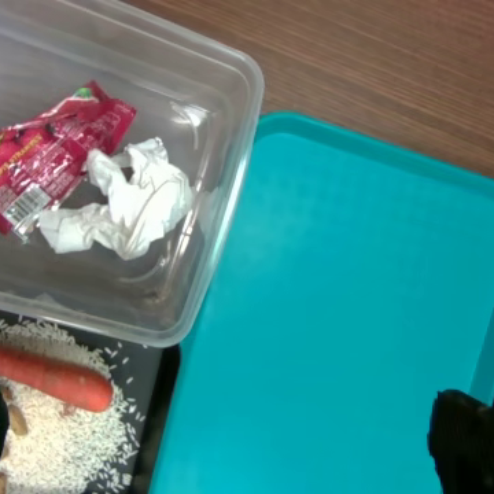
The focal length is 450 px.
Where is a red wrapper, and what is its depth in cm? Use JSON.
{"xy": [18, 173], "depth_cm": 32.2}
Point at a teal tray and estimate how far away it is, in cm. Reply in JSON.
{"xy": [360, 309], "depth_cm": 40.1}
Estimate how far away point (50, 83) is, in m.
0.34
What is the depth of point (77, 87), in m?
0.34
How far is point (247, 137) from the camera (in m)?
0.27
